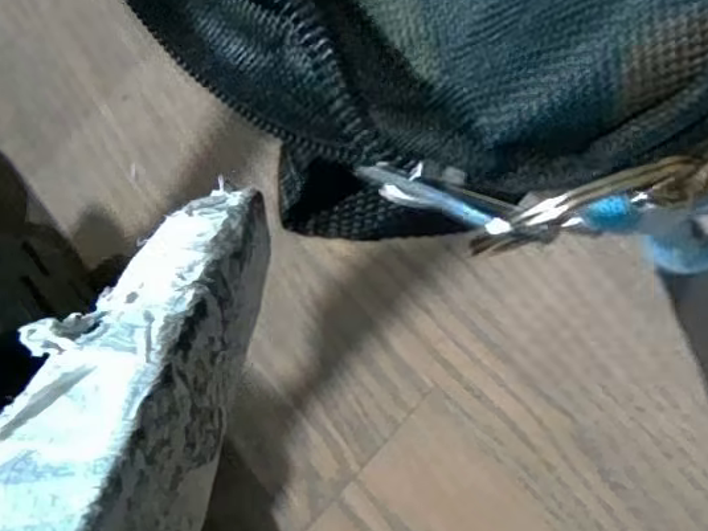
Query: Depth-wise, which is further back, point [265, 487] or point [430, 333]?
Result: Between point [430, 333] and point [265, 487], the one that lies farther from the camera is point [265, 487].
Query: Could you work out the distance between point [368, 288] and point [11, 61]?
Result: The distance separating point [368, 288] and point [11, 61] is roughly 24.7 centimetres.
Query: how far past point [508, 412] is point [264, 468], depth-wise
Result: Along the viewing axis, point [264, 468] lies beyond point [508, 412] by 9.1 centimetres.
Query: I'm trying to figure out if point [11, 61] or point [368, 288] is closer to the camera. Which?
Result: Of point [11, 61] and point [368, 288], the camera is closer to point [368, 288].
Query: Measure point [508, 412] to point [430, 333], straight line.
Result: The actual distance between point [508, 412] and point [430, 333] is close to 4.3 centimetres.
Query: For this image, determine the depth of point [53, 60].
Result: The depth of point [53, 60] is 45.1 centimetres.
